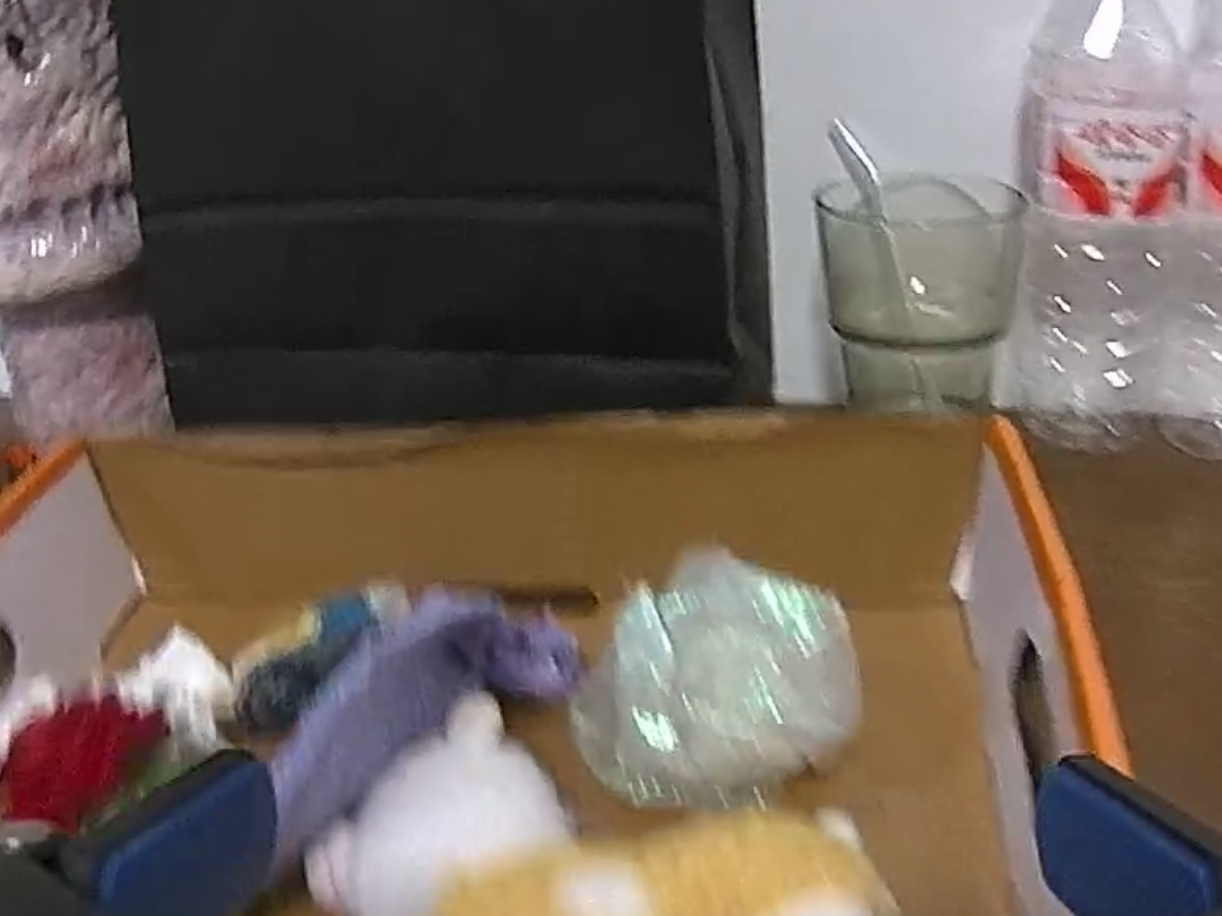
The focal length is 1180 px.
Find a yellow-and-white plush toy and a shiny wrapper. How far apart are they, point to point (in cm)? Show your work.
Yellow-and-white plush toy: at (644, 912), depth ≈ 21.6 cm
Shiny wrapper: at (722, 675), depth ≈ 28.2 cm
Difference in the image plane ≈ 4.1 cm
Depth difference = 28.2 - 21.6 = 6.6 cm
Total distance = √(difference in the image plane² + depth difference²) = √(4.1² + 6.6²) = 7.8 cm
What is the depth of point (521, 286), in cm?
43.3
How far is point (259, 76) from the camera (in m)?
0.417
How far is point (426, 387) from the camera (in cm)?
46.3
